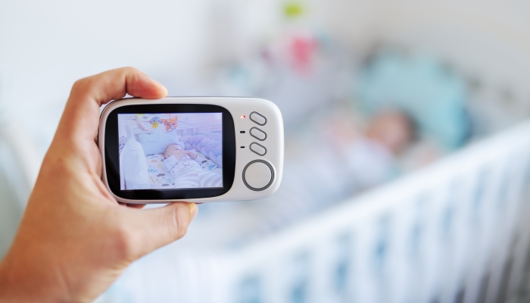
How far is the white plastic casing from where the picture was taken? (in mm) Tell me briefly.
From where the picture was taken, the white plastic casing is about 363 millimetres away.

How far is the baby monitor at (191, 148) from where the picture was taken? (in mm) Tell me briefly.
From where the picture was taken, the baby monitor at (191, 148) is about 356 millimetres away.

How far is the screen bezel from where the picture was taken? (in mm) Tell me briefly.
From where the picture was taken, the screen bezel is about 357 millimetres away.

